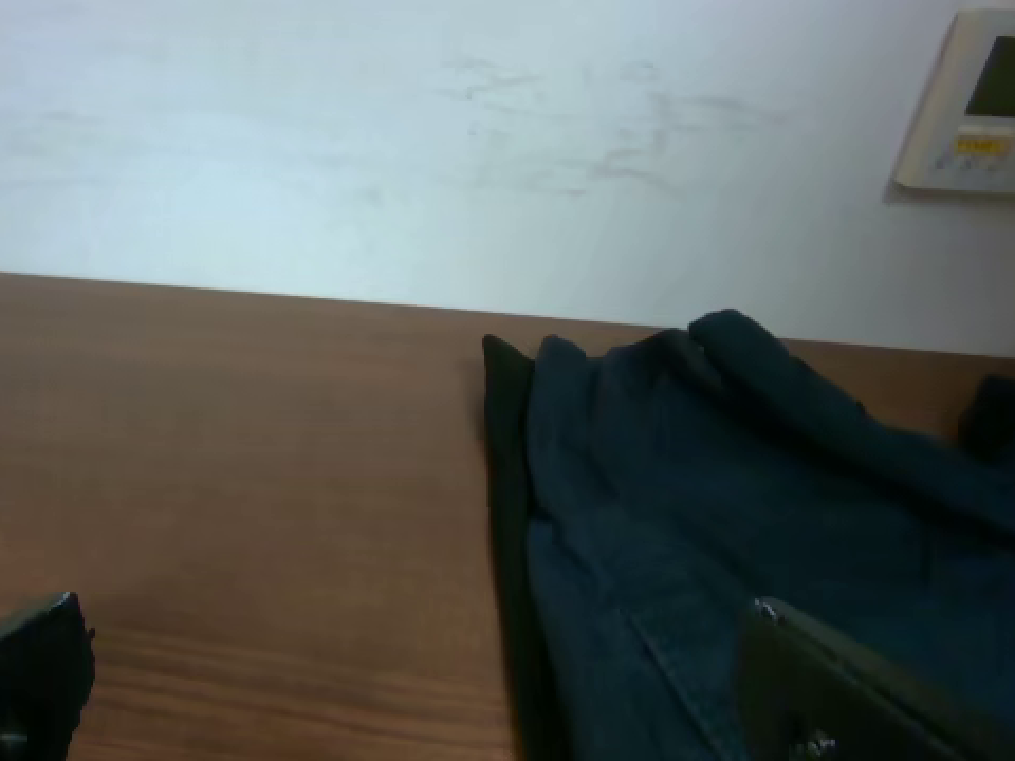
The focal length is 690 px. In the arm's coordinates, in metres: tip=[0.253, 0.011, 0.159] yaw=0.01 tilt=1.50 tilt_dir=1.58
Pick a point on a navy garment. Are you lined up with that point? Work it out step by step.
Navy garment: at (728, 489)
Spot straight below the gripper: below the image
Error right in the image ~ 0.186 m
Error up in the image ~ 0.246 m
Image right, in the arm's axes = (cos(yaw), sin(yaw)) = (cos(0.01), sin(0.01)) = (1.000, 0.010)
Image up, in the arm's axes = (-sin(yaw), cos(yaw)) = (-0.010, 1.000)
Move = error right * image right + error up * image up = 0.186 * (1.000, 0.010) + 0.246 * (-0.010, 1.000) = (0.184, 0.248) m
New position = tip + move = (0.253, 0.011) + (0.184, 0.248) = (0.437, 0.259) m
Length of the move = sqrt(0.184**2 + 0.248**2) = 0.309 m
Lined up (within 0.02 m)? 0.309 >= 0.02, so no
